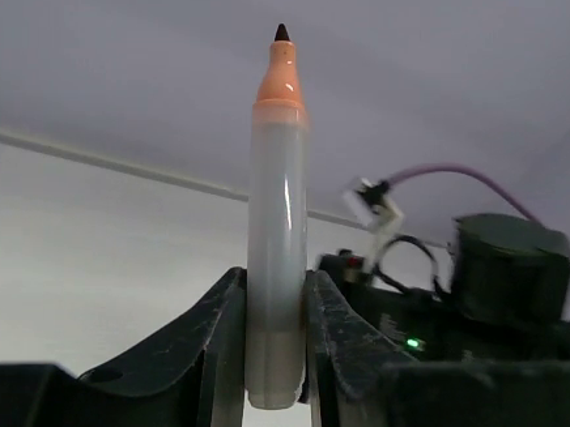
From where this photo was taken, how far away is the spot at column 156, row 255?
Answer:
approximately 0.654 m
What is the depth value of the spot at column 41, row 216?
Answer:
approximately 0.610 m
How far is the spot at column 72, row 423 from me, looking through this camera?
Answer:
approximately 0.042 m
